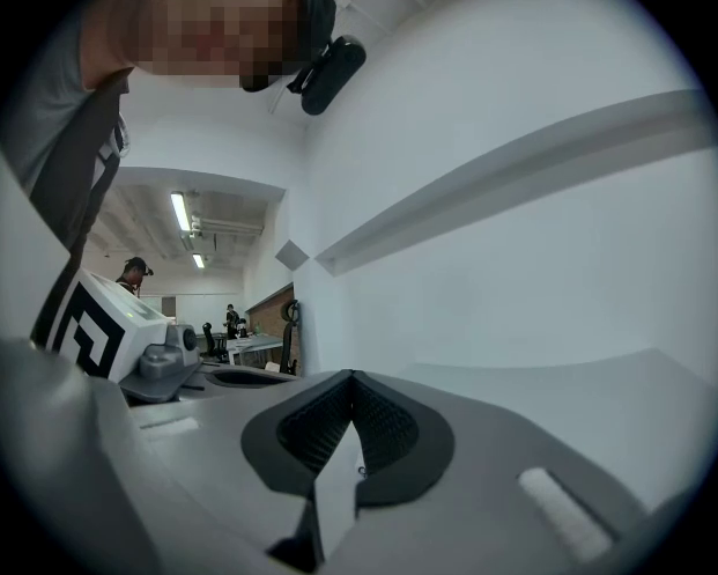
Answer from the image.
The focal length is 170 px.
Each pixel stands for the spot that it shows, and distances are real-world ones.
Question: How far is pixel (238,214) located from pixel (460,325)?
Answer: 4140 mm

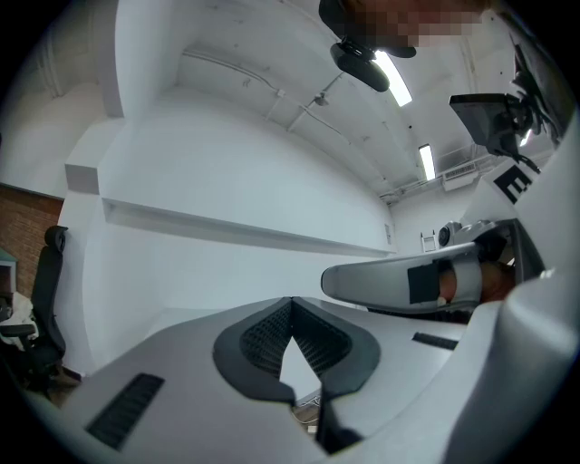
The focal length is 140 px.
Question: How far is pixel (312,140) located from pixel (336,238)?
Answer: 1700 mm

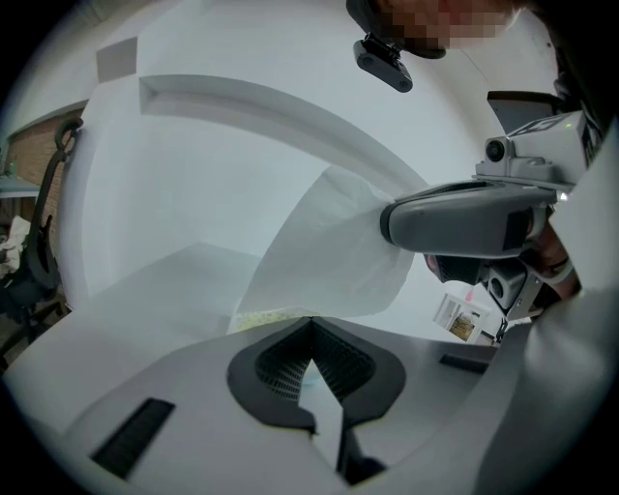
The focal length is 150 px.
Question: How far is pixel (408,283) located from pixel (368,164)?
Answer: 1026 mm

